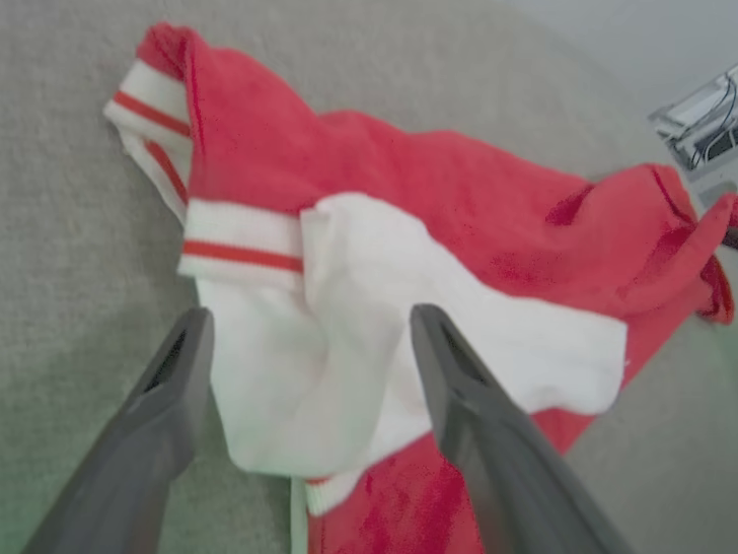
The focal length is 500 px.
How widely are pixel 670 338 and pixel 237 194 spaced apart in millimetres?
284

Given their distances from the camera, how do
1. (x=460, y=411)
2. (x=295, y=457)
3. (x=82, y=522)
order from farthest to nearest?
1. (x=295, y=457)
2. (x=460, y=411)
3. (x=82, y=522)

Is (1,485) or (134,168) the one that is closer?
(1,485)

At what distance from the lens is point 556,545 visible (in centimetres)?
6.3

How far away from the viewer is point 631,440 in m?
0.25

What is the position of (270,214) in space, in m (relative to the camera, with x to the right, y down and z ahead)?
(-0.024, -0.015, 0.122)

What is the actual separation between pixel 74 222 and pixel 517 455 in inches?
4.44

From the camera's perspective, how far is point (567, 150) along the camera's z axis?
1.029 ft

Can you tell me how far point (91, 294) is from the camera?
0.12 meters

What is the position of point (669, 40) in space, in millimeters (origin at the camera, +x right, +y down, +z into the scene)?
(557, -441, 955)

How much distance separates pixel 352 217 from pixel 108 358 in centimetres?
6.7

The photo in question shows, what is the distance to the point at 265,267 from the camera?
119mm

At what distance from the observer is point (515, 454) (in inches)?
2.87

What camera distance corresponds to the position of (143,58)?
0.441ft

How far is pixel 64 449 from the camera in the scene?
10.4 centimetres

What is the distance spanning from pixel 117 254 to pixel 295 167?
0.05 meters

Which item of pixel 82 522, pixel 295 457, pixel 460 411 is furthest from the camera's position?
pixel 295 457

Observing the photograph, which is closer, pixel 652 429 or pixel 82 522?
pixel 82 522

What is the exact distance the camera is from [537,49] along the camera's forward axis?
0.36 metres

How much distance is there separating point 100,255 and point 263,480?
71 mm

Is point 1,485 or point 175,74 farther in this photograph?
point 175,74

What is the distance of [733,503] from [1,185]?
14.72 inches

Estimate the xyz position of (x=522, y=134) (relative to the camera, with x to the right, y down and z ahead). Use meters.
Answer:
(0.085, -0.080, 0.287)
